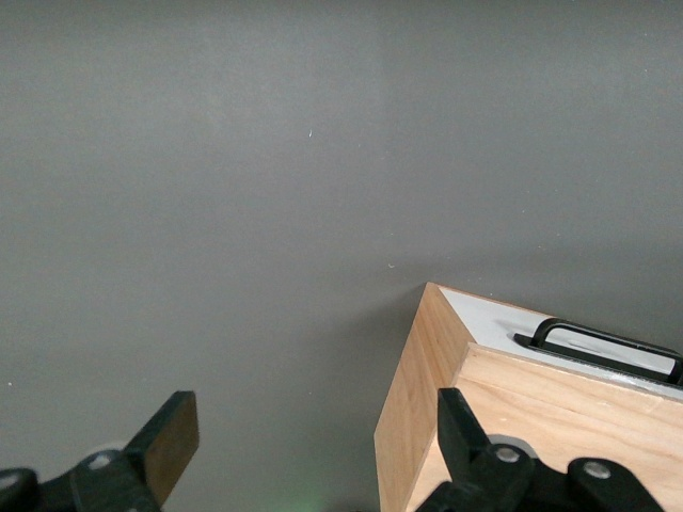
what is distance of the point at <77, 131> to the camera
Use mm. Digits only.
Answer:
531
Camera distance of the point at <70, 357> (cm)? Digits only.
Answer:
61.1
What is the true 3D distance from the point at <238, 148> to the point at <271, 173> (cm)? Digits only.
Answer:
5.2
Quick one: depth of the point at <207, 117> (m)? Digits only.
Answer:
0.526
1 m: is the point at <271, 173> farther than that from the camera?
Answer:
No
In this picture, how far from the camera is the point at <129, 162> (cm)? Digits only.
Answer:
54.0
